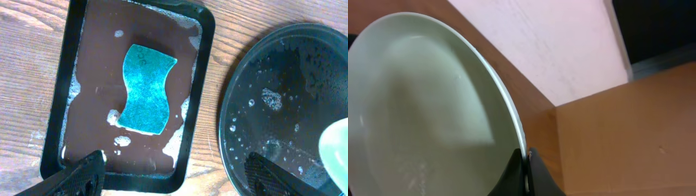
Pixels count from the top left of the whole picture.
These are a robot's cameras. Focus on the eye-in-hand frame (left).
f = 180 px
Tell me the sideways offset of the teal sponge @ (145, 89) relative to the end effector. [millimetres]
41 millimetres to the left.
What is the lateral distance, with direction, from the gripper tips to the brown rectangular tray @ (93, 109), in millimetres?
119 millimetres to the left.
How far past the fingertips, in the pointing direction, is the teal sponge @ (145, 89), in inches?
6.2 inches.
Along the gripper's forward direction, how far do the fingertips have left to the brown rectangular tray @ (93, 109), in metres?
0.152 metres.
